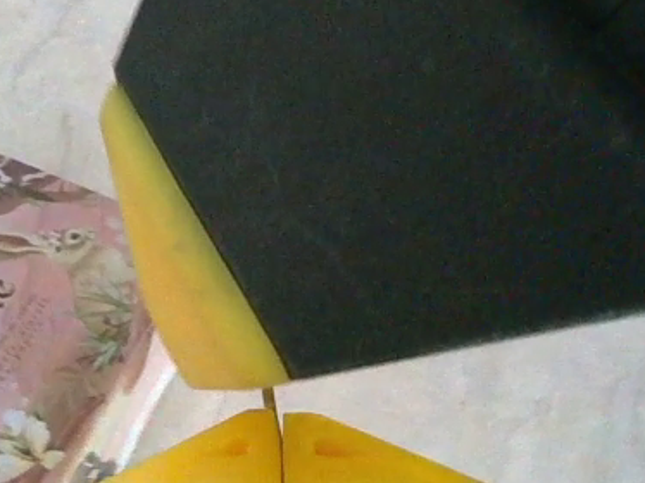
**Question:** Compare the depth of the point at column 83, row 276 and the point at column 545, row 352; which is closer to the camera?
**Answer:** point at column 83, row 276

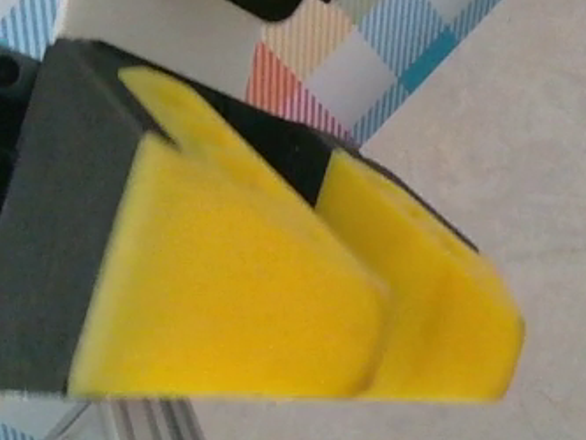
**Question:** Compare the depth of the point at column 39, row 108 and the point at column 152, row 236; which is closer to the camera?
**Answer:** point at column 152, row 236

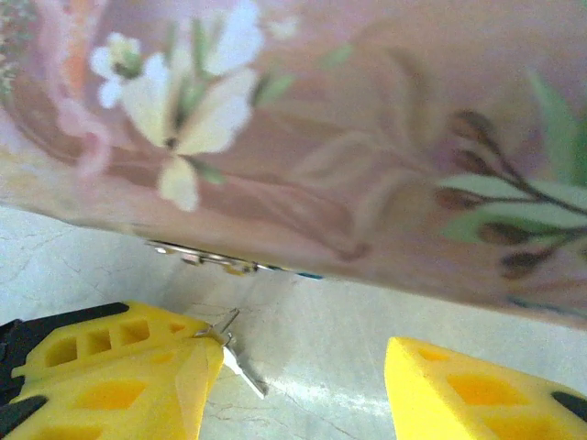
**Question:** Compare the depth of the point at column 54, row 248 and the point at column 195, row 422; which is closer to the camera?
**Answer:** point at column 195, row 422

